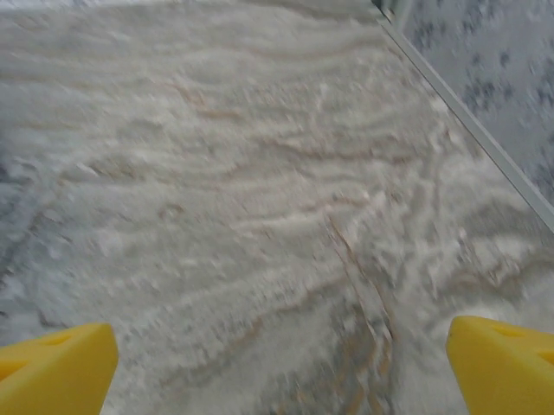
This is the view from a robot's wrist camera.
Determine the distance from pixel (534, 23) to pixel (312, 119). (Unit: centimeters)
Approx. 20.8 centimeters.
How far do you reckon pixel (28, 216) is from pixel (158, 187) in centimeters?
Approx. 7.5 centimeters.
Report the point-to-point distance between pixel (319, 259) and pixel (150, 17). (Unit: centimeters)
Approx. 29.6 centimeters.
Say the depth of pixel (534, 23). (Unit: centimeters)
Approx. 28.1 centimeters.
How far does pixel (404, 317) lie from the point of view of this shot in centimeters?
Approx. 17.7 centimeters.
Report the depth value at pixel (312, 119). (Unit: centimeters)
Approx. 26.1 centimeters.
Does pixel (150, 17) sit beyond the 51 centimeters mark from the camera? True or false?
False.
